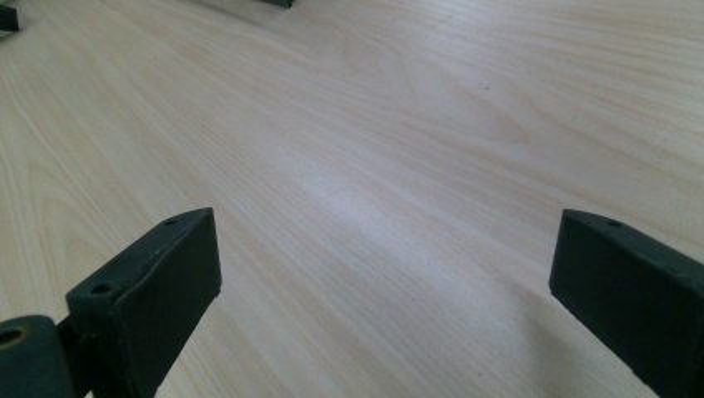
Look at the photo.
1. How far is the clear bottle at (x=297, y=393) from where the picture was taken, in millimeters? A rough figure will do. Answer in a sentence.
This image doesn't seem to have a clear bottle in it.
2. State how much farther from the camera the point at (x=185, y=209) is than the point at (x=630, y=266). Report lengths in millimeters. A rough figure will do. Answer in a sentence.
Seen from the camera, the point at (x=185, y=209) lies further off than the point at (x=630, y=266) by about 103 millimetres.
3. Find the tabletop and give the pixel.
(x=382, y=224)
